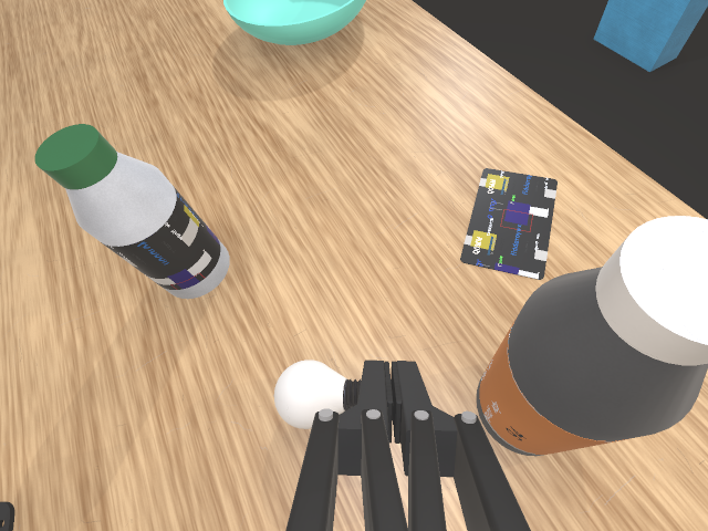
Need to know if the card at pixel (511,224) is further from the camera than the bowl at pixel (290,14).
No.
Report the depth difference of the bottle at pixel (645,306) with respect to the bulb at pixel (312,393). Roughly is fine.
Around -0.12 m.
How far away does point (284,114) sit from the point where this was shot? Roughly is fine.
Around 0.36 m.
